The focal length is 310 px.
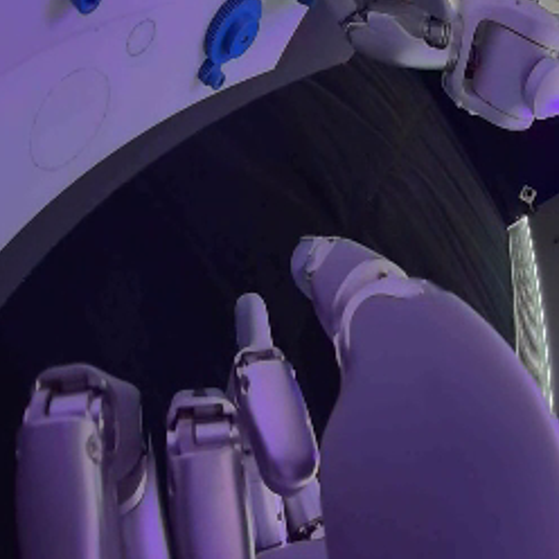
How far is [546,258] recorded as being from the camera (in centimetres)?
190.2

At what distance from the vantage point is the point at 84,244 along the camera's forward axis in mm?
279

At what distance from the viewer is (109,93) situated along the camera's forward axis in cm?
19.3

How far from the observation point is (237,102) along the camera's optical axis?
0.457 m

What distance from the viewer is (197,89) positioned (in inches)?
11.60

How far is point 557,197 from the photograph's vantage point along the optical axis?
213.8cm

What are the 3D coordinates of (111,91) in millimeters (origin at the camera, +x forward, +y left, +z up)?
(193, 121, 110)

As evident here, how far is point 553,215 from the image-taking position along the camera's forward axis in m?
2.071

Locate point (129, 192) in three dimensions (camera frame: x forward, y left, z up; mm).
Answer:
(323, 166, 81)

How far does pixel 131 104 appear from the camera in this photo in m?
0.224

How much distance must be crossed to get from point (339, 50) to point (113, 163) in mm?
548

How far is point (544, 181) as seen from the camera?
7.203 feet

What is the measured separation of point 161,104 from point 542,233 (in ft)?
9.976

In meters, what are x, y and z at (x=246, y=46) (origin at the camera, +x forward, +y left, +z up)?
(0.267, 0.037, 0.177)
